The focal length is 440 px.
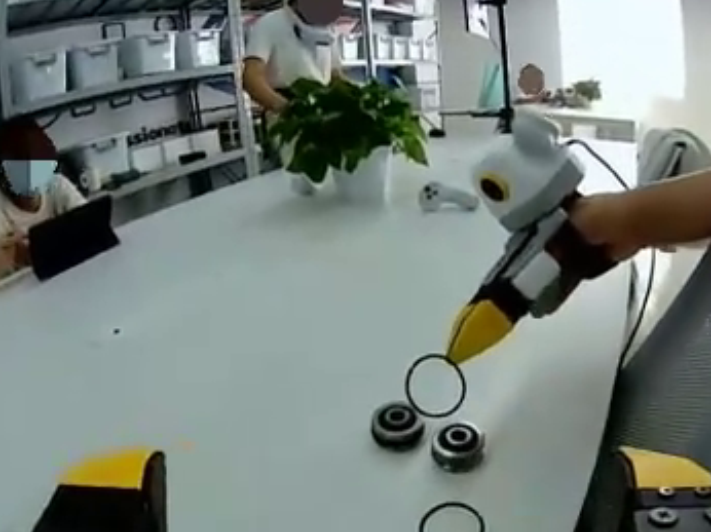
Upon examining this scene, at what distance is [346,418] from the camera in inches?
14.52

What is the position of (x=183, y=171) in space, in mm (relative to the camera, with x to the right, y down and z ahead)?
(-1013, -543, 2363)

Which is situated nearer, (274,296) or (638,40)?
(274,296)

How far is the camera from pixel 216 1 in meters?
2.579

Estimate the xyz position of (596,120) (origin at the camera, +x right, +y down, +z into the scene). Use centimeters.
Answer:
(188.8, -116.6, 291.5)

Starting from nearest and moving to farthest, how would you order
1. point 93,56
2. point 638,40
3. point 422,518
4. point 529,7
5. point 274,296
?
1. point 422,518
2. point 274,296
3. point 93,56
4. point 638,40
5. point 529,7

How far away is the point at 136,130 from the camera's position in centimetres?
261.1

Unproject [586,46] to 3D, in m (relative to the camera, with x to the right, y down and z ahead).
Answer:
(2.864, -2.816, 4.423)

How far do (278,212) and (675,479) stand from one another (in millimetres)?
987

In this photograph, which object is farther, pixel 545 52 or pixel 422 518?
pixel 545 52

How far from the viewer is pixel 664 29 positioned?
3787 mm

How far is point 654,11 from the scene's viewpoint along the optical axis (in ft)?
12.392

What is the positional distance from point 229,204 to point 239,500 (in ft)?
3.127

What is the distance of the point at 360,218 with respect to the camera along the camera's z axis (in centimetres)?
89.5

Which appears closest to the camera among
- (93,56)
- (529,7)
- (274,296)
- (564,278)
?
(564,278)

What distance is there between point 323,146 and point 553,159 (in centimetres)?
71.6

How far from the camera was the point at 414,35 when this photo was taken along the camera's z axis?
14.656ft

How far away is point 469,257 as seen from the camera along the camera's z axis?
0.652m

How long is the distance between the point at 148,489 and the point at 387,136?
0.916 metres

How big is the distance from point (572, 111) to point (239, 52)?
8.814ft

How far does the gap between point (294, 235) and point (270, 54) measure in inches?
44.68

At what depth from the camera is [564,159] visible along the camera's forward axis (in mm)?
288

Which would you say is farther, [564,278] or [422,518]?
[564,278]
